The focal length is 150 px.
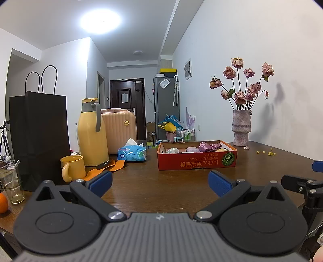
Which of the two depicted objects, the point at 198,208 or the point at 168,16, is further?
the point at 168,16

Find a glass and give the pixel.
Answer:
(12, 182)

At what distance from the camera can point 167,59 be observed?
3.792m

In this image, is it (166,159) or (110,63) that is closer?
(166,159)

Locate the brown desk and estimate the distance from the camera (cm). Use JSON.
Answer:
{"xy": [161, 187], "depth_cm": 44.4}

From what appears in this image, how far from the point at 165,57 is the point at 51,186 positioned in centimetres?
428.8

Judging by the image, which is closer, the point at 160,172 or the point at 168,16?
the point at 160,172

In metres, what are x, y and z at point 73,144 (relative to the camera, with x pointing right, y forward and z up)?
(-1.801, 2.738, -0.204)

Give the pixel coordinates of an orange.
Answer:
[3, 203]

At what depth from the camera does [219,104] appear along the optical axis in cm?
158.0

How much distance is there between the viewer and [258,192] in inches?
3.12

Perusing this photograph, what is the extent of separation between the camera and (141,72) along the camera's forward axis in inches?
188.73

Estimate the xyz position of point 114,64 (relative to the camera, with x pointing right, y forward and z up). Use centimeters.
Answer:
(-150.6, 441.0, 227.9)

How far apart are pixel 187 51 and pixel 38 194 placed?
291.5 cm

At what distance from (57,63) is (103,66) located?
5.434ft

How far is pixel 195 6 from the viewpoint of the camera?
1576 mm

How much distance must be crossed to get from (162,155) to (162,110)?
113.30 inches

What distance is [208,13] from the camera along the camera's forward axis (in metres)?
1.378

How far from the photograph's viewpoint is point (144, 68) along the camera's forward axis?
477.8 cm

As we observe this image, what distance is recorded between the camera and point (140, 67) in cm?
474.7
